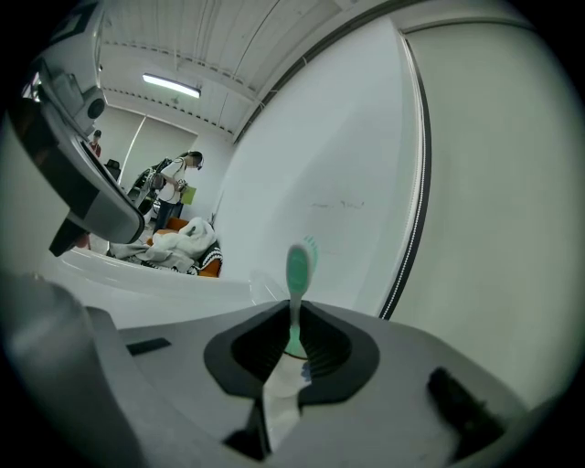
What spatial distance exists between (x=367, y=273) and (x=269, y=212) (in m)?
0.344

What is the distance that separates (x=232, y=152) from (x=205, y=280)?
4170mm

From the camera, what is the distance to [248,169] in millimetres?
953

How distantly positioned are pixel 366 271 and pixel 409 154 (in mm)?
206

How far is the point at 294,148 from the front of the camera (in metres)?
0.417

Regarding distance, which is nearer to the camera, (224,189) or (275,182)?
(275,182)

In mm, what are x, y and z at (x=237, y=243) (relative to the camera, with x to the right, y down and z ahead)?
(-276, 48, 633)

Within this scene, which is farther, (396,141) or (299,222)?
(299,222)

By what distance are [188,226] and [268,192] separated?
80.2cm

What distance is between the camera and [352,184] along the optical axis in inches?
8.19

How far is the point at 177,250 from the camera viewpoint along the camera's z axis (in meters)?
0.749

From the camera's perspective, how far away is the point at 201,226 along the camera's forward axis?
90.5 centimetres

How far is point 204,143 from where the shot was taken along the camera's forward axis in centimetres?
293.7

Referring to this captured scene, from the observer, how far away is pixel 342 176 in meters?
0.229

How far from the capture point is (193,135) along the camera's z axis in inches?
109.65

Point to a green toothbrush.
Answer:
[298, 268]

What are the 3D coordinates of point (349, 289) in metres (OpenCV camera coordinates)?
(0.073, 0.074, 0.169)

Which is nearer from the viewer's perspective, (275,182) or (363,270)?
(363,270)
